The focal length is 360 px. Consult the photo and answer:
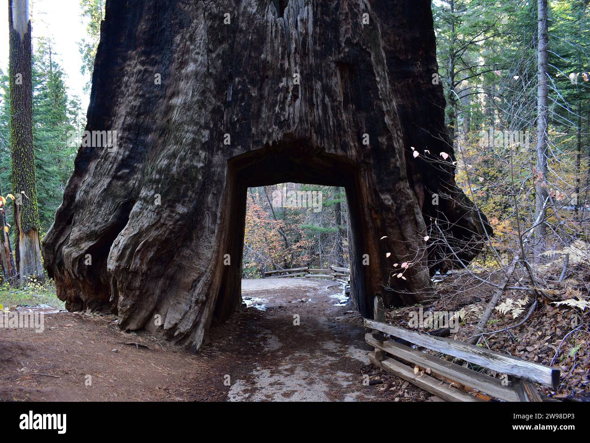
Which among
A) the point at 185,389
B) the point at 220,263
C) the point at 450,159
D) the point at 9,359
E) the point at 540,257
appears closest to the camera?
the point at 9,359

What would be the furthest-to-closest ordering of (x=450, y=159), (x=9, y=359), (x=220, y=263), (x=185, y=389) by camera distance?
(x=450, y=159)
(x=220, y=263)
(x=185, y=389)
(x=9, y=359)

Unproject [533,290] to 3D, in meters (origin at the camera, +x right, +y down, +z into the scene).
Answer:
(3.92, 1.13, 5.88)

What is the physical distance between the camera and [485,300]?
270 inches

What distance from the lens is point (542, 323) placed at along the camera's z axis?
17.7ft

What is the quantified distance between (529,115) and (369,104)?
177 inches

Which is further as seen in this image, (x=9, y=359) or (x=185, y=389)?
(x=185, y=389)

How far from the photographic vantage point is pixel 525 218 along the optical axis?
397 inches

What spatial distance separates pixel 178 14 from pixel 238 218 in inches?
222

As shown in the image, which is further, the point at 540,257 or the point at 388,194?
the point at 388,194

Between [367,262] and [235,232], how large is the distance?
4190 mm

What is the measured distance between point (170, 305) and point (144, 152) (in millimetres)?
3426

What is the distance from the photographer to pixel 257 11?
8.46 m

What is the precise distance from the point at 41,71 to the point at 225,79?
2256 centimetres

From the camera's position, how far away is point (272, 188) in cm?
3145

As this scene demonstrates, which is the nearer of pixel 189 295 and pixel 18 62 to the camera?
pixel 189 295

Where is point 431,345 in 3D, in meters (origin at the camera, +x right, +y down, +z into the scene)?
(1.98, 1.80, 5.19)

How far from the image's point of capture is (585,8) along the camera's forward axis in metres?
14.4

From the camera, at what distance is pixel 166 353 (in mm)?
6647

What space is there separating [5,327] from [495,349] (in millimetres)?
7550

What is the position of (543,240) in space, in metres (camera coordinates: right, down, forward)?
(4.91, 0.38, 7.06)

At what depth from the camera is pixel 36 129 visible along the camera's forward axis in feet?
64.7

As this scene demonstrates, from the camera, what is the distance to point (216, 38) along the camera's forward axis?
827 cm
